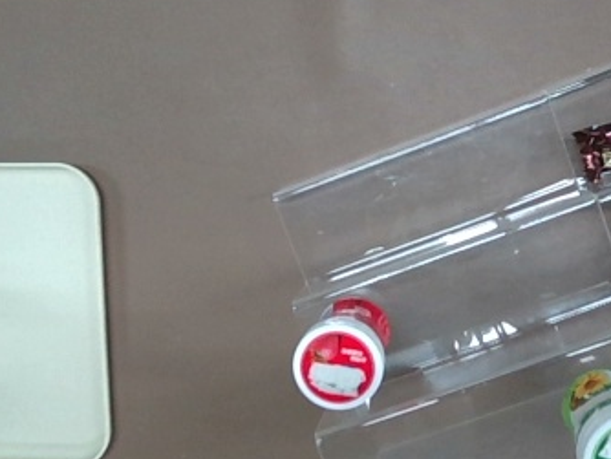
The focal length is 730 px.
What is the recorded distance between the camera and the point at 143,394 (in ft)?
2.094

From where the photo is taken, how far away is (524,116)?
1.789 ft

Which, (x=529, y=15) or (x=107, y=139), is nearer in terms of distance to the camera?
(x=529, y=15)

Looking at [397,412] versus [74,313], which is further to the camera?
[74,313]

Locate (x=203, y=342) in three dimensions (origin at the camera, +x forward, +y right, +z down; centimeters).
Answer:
(62.3, -8.2, 9.4)

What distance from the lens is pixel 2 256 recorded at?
0.650 m

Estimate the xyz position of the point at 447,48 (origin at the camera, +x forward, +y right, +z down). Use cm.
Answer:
(55.4, 10.9, -14.1)

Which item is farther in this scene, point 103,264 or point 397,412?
point 103,264

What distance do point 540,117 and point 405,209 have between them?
128 millimetres

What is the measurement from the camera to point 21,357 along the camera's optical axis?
0.657m

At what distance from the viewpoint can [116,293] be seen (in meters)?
0.633

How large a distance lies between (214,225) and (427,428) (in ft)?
0.778

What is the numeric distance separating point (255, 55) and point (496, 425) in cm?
34.4

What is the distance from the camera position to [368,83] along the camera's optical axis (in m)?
0.570

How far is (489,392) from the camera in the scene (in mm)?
580

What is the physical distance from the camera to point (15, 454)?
66.9cm

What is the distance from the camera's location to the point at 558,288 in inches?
22.08

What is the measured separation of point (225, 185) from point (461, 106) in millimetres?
199

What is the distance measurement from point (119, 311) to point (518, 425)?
0.336m

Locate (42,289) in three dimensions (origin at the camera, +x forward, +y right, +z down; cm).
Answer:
(64.6, -21.2, 5.0)

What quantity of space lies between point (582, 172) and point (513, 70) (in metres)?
0.107
